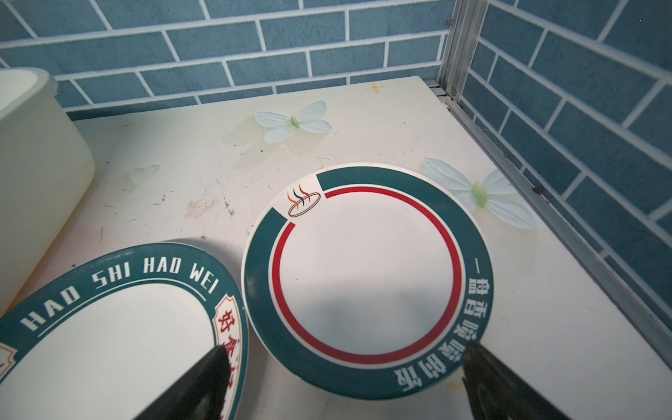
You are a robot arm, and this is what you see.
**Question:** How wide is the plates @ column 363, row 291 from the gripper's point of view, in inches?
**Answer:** roughly 6.8 in

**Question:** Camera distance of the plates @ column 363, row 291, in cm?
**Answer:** Maybe 17.8 cm.

